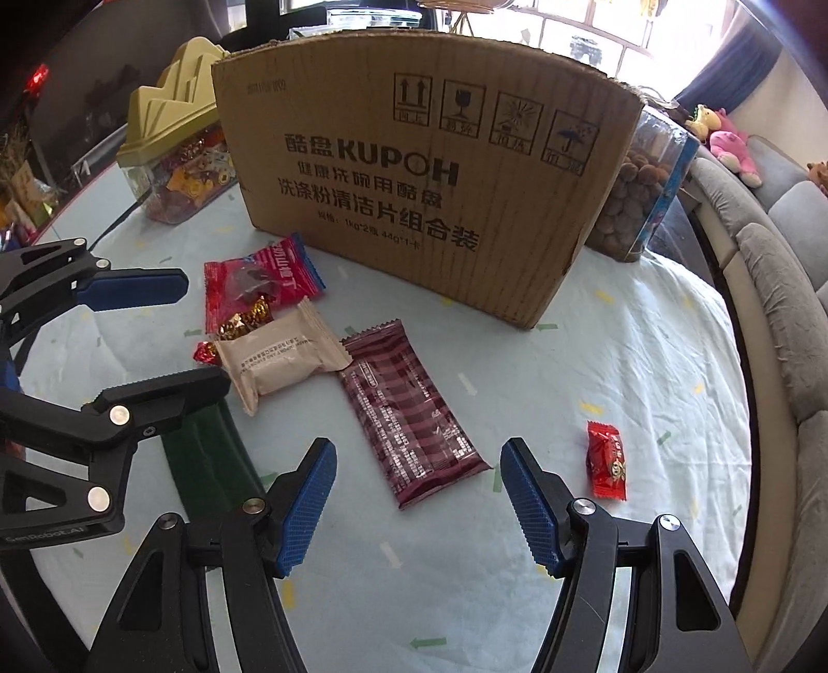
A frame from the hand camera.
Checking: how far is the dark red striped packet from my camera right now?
14.2 cm

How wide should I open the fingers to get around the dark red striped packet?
4.1 cm

